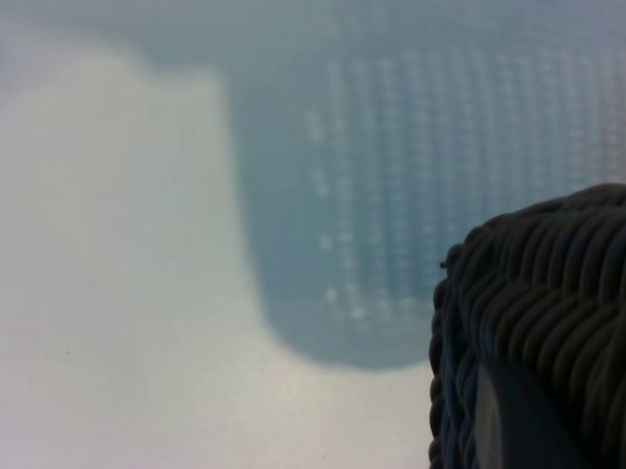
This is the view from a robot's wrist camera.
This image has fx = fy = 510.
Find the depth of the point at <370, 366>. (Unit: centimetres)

23.5 cm

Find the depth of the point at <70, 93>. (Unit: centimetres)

18.4 cm

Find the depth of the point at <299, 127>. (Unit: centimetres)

20.3 cm

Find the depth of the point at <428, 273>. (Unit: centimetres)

22.8 cm

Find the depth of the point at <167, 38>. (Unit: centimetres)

18.6 cm

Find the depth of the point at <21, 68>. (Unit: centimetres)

17.9 cm

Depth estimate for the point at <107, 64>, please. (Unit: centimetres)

18.4 cm

